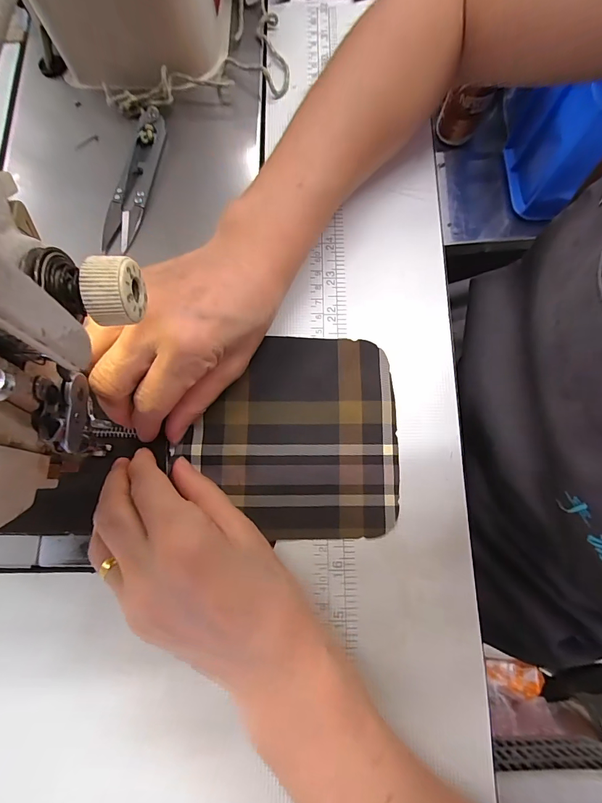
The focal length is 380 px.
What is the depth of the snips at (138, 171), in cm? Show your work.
Endpoints: (155, 108), (106, 254)
Physical span ~ 10.4 cm
Apparent span = sqrt((155 - 106)**2 + (254 - 108)**2) = 154 px
Depth = focal length * physical span / apparent span = 380 * 10.4 / 154 = 25.7 cm
